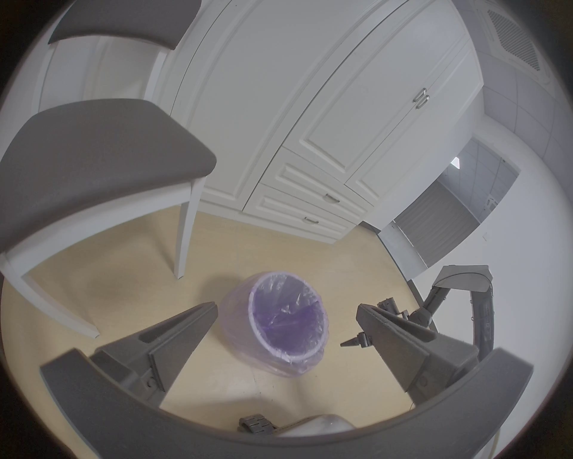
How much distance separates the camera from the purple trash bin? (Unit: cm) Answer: 42.8 cm
